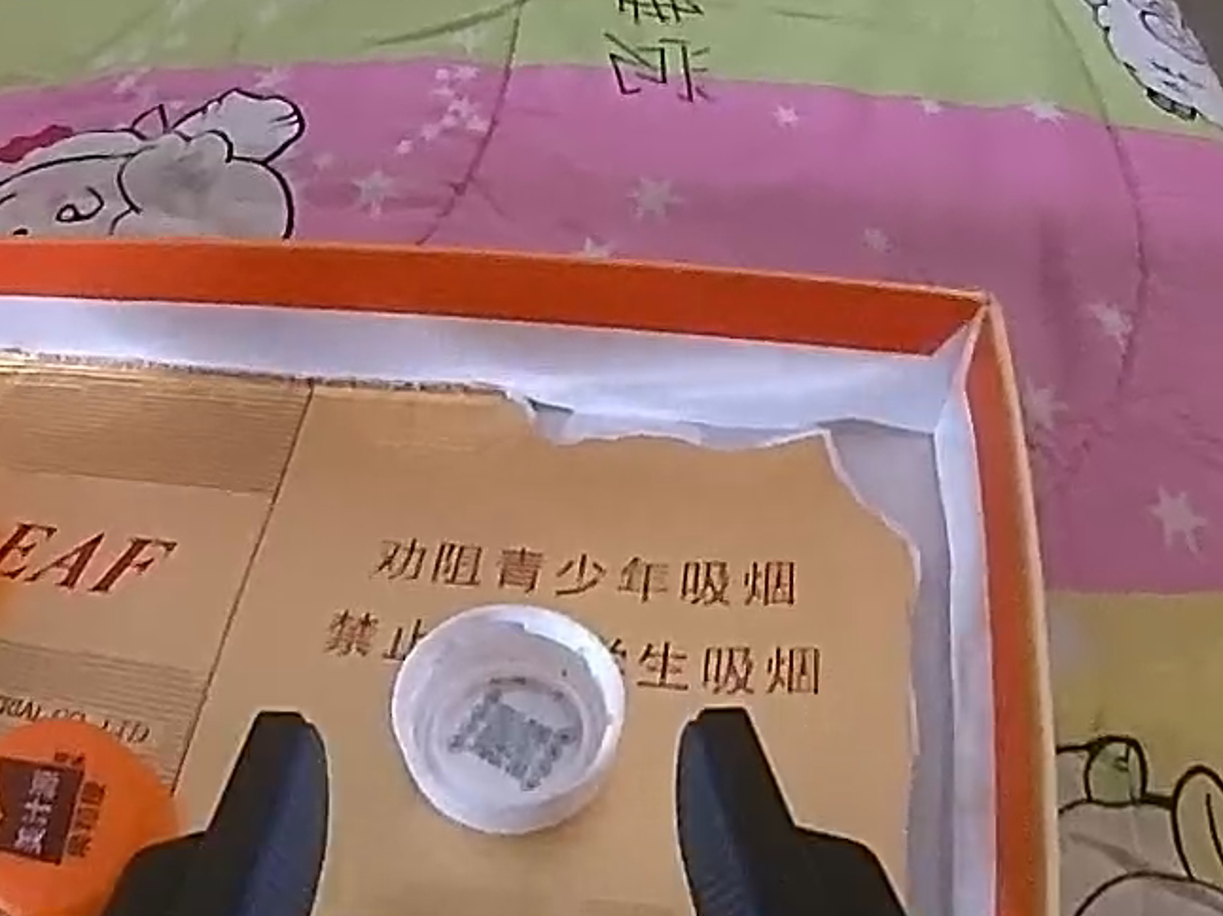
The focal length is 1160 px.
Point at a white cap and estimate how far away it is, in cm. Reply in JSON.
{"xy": [506, 695], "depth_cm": 15.6}
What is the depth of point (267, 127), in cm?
25.7
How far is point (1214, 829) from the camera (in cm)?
14.4
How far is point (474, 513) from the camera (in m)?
0.18
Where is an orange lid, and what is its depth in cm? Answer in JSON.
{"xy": [53, 807], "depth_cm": 14.2}
